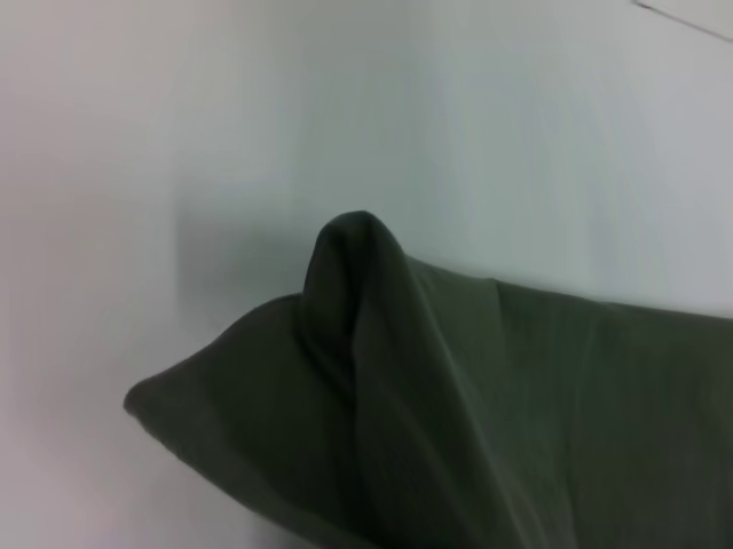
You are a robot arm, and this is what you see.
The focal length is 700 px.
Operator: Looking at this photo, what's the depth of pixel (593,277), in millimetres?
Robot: About 417 millimetres from the camera.
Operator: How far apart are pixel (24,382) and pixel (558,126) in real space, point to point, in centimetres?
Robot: Roughly 32.7 centimetres.
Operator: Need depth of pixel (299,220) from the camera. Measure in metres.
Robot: 0.313 metres from the camera.
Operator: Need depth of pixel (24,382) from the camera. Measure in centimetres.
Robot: It's roughly 24.1 centimetres from the lens.
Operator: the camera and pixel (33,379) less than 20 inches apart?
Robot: Yes.
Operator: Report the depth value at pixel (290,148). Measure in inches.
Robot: Approximately 12.5 inches.
